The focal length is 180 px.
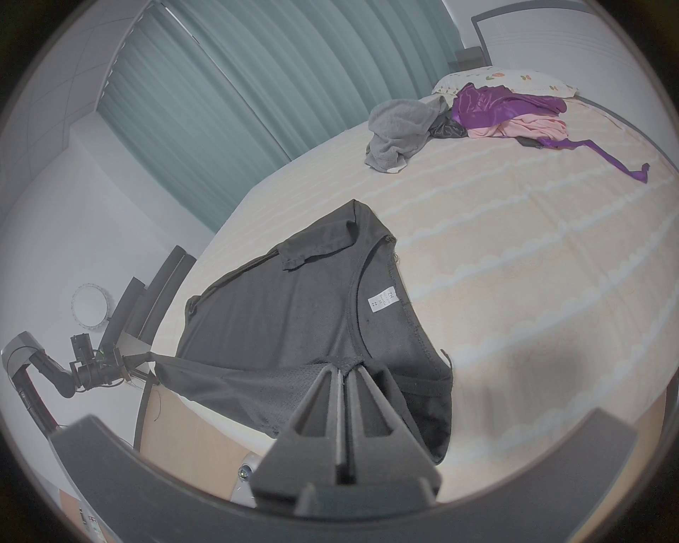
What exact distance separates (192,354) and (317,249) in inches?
14.29

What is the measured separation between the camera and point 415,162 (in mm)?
342

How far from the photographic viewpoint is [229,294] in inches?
15.62

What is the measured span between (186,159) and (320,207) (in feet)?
7.123

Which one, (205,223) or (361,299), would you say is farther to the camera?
(205,223)

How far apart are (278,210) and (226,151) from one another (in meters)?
1.558

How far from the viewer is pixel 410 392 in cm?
12.3

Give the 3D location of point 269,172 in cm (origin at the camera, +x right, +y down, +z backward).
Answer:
(-68.3, -96.9, -159.4)

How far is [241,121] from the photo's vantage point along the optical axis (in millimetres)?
1188

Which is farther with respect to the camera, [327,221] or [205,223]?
[205,223]

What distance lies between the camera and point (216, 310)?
38.8cm

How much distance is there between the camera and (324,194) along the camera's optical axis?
17.90 inches

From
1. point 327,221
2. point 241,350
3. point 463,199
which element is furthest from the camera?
point 327,221

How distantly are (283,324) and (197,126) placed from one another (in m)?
2.125

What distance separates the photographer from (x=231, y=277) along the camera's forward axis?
1.400 feet

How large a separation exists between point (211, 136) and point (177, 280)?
159.5 cm

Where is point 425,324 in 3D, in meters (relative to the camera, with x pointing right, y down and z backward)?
(0.083, 0.050, -0.162)

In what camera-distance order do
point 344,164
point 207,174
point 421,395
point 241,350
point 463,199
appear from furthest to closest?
point 207,174 → point 344,164 → point 241,350 → point 463,199 → point 421,395

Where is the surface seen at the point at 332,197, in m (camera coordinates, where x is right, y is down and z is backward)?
(-0.016, -0.176, -0.420)

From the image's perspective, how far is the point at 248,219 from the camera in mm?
745

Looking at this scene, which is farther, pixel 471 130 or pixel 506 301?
pixel 471 130

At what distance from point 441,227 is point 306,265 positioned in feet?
0.694

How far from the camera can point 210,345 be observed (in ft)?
0.991
